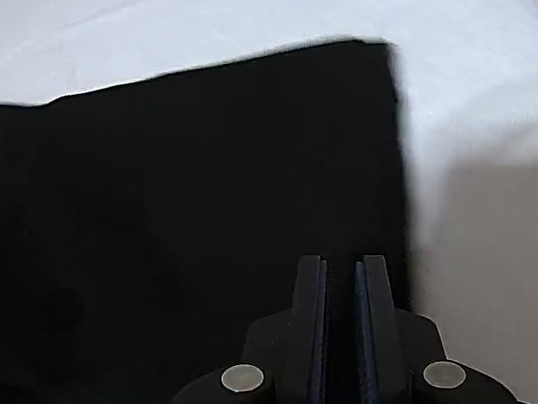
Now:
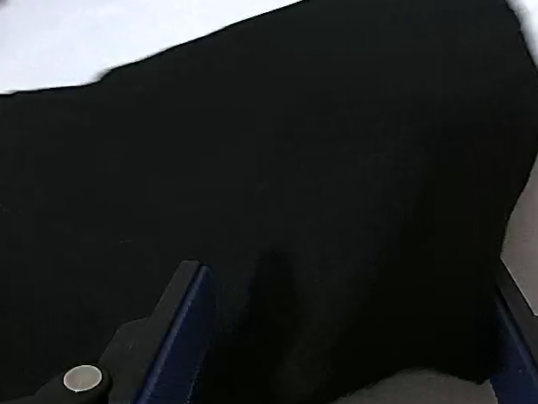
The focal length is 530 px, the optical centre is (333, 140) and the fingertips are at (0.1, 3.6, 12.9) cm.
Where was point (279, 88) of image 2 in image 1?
[192, 143]
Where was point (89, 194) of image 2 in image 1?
[28, 214]
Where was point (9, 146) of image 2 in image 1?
out of view
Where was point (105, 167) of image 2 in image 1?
[43, 192]
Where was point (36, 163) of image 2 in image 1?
out of view
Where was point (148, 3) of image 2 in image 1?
[101, 33]
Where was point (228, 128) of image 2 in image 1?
[145, 174]
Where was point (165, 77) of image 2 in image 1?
[104, 114]
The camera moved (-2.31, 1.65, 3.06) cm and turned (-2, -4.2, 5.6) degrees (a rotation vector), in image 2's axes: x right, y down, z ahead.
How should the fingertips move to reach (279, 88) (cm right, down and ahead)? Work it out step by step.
Match in image 1: (192, 143)
Lens distortion: small
With the camera's turn undone = (192, 143) rotated by (2, 4.2, -5.6) degrees = (233, 136)
Shift in y = 136 − 88 = 48 px
Pixels from centre = 136 − 140 = -4 px
Depth = (focal length × move down − pixels from centre × move ahead) ÷ shift = (530 × 1.65 − (-4) × 3.06) ÷ 48 = (874.5 − (-12.24)) ÷ 48 = 886.74 ÷ 48 = 18.5 cm
Right of the camera = (x − centre x) × depth ÷ focal length = (279 − 333) × 18.5 ÷ 530 = -1.9 cm
Down from the camera = (y − centre y) × depth ÷ focal length = (88 − 140) × 18.5 ÷ 530 = -1.8 cm
Offset = (right, down, depth) − fingertips = (-1.9, -1.8, 18.5) − (0.1, 3.6, 12.9) = (-2.0, -5.4, 5.6) cm
If I closed now, would that point be between the fingertips? no
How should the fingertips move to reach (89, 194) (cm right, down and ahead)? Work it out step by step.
Match in image 1: (28, 214)
Lens distortion: too large to triangulate
Depth by eye ≈ 20.2 cm
Right of the camera ≈ -10.1 cm
Down from the camera ≈ 2.2 cm
Offset = (right, down, depth) − fingertips = (-10.1, 2.2, 20.2) − (0.1, 3.6, 12.9) = (-10.2, -1.4, 7.3) cm
If I closed now, would that point be between the fingertips? no
